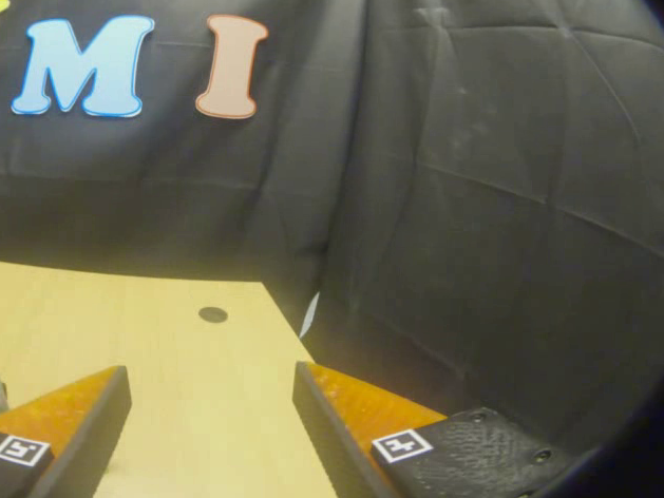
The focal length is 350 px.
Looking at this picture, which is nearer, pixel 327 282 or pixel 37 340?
pixel 37 340

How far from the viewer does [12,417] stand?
6.3 centimetres

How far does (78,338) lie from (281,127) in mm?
704

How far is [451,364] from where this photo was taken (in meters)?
0.615

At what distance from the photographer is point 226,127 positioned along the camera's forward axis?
72.4 cm

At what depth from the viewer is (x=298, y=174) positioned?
83.3 centimetres

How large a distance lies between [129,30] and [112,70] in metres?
0.133

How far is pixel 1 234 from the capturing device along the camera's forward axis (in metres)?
0.506

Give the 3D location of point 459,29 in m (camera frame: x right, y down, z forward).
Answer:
(0.355, -0.522, 0.571)

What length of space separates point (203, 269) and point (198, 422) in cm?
54.7

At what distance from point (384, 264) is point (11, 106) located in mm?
987

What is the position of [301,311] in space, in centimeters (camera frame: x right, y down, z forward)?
(-8.4, 21.4, 99.5)

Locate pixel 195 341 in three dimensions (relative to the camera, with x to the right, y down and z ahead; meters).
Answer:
(-0.200, 0.168, 0.472)

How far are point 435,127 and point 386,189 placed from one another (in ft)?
0.653

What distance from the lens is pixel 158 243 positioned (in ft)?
2.391

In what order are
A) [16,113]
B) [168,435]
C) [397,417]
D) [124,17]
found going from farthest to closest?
[124,17] > [16,113] > [168,435] > [397,417]

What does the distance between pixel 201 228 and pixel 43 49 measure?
673 millimetres

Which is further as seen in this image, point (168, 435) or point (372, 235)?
point (372, 235)

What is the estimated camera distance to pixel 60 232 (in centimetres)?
59.4

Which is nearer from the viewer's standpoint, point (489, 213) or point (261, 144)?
point (489, 213)

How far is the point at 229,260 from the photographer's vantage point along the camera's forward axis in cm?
84.0

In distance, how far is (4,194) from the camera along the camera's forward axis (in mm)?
485

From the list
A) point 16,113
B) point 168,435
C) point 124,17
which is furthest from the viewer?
point 124,17
